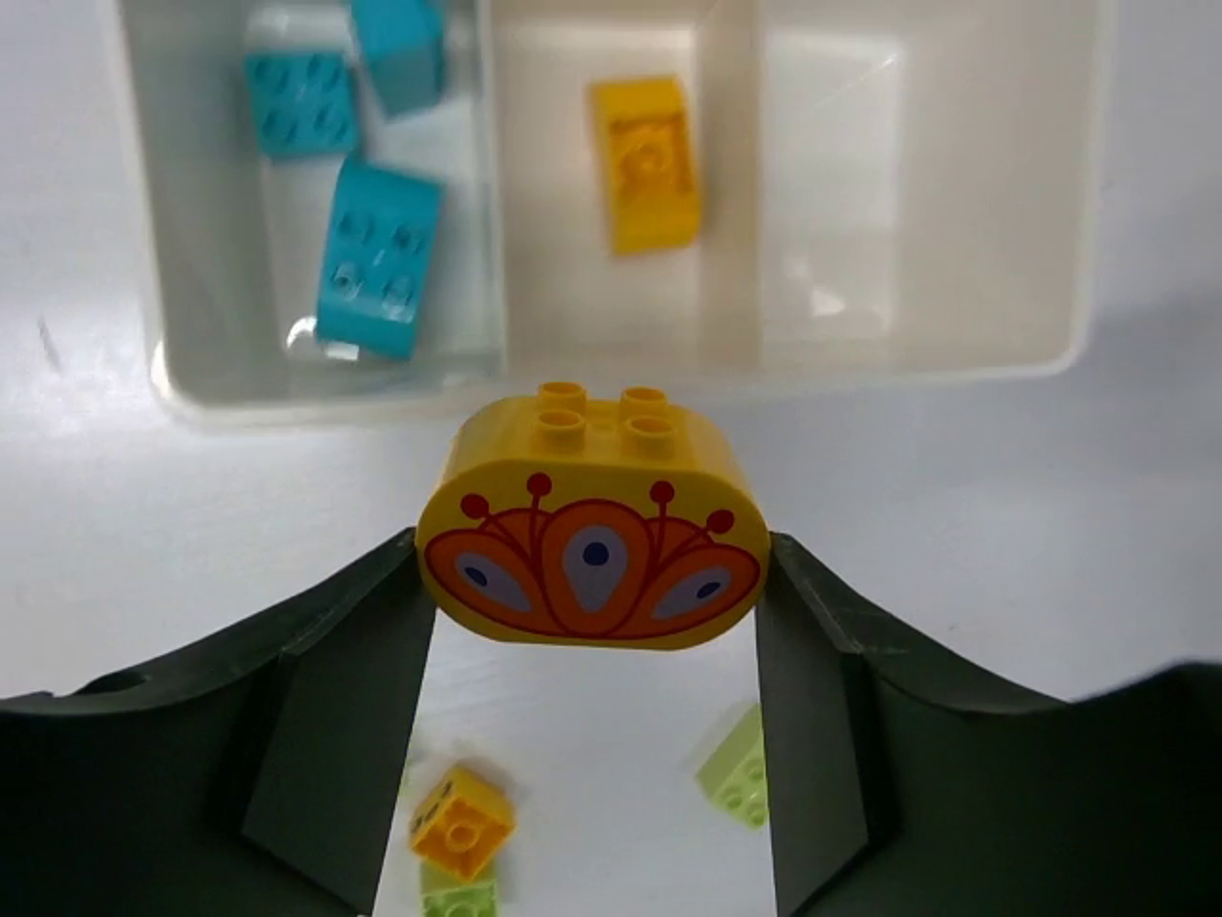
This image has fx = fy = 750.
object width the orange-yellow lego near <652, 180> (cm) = 3
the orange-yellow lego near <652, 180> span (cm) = 6
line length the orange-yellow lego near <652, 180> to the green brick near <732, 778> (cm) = 26
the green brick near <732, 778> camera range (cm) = 34
